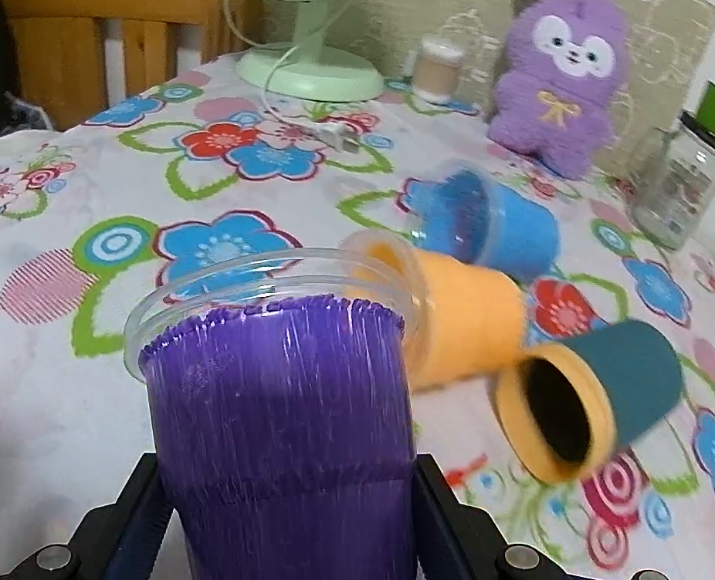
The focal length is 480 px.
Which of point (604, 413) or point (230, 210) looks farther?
point (230, 210)

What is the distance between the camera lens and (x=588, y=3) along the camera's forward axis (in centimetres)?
42.4

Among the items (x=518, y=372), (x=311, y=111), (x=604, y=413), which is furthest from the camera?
(x=311, y=111)

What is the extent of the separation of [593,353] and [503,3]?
1.570 feet

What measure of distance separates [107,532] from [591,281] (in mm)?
364

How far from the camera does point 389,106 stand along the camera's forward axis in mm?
502

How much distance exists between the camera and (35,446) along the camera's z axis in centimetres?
16.1

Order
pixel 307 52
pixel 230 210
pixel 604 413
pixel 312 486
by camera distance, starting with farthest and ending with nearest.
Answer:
pixel 307 52 → pixel 230 210 → pixel 604 413 → pixel 312 486

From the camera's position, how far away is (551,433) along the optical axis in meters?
0.224

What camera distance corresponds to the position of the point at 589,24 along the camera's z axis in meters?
0.421

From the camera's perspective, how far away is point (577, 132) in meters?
0.450

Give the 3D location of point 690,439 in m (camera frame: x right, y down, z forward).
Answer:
(0.231, 0.090, 0.253)

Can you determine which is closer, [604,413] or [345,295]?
[345,295]

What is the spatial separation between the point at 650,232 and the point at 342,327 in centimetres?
47.9

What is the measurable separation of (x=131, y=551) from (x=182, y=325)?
0.154ft

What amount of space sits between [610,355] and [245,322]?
0.182 m

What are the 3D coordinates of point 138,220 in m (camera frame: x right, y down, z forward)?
(-0.138, -0.047, 0.279)

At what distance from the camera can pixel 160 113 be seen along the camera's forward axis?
1.296ft

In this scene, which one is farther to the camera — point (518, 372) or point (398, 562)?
point (518, 372)

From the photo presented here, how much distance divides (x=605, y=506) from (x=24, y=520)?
273mm

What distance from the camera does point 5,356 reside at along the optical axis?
0.186 m

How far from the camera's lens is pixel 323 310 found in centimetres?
9.3

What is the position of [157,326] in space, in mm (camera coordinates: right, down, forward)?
(-42, 7, 94)
